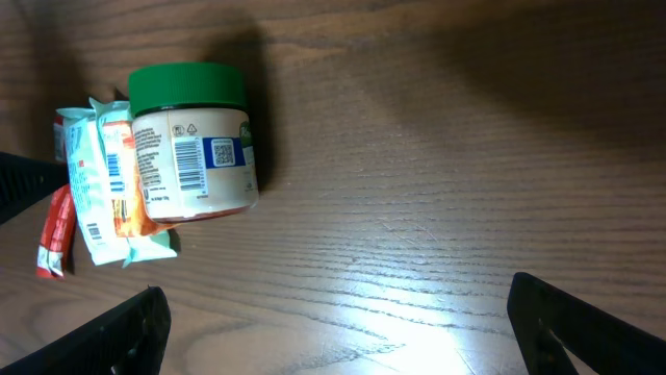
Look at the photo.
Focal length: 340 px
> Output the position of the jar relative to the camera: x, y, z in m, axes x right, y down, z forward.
(-0.074, -0.032, 0.180)
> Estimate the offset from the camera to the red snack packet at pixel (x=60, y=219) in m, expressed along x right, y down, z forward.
(-0.240, 0.030, 0.298)
